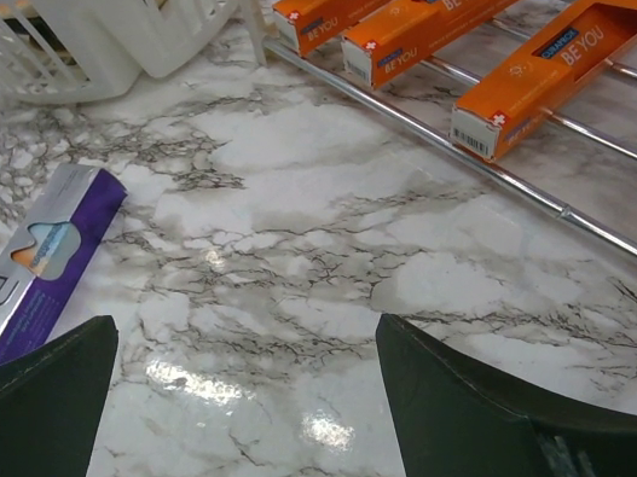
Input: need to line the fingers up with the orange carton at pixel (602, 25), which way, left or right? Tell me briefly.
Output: Hmm, right.
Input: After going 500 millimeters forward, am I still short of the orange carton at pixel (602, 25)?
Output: no
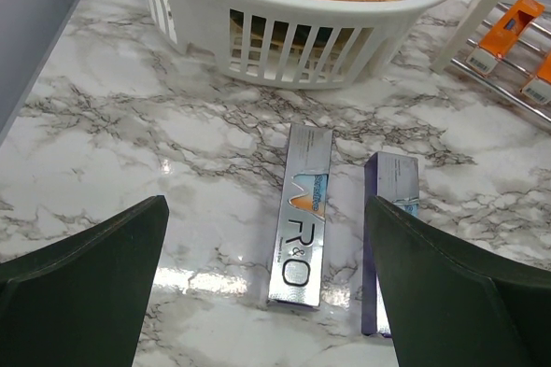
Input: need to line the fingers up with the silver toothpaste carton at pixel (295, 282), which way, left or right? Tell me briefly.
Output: Hmm, right.
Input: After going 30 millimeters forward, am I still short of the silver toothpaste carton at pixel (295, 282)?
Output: yes
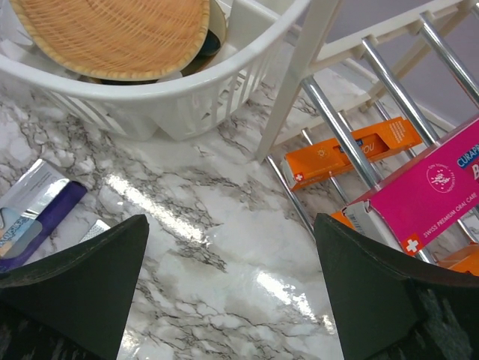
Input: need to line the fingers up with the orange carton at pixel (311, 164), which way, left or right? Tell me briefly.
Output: Hmm, right.
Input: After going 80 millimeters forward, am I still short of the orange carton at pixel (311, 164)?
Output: yes
